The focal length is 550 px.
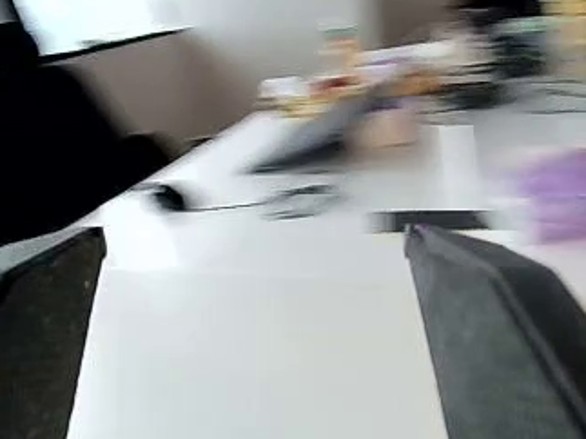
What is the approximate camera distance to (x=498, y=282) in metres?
0.07

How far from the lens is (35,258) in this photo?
0.08m

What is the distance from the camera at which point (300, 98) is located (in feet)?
4.06

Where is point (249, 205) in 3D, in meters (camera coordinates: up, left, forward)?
(0.019, 0.062, 0.772)

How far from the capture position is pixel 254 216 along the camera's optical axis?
73.7 centimetres

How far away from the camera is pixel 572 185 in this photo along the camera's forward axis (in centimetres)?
51.5

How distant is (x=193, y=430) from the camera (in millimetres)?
375

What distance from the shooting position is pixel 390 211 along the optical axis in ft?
2.17

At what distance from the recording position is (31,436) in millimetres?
72

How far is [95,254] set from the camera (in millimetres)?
97
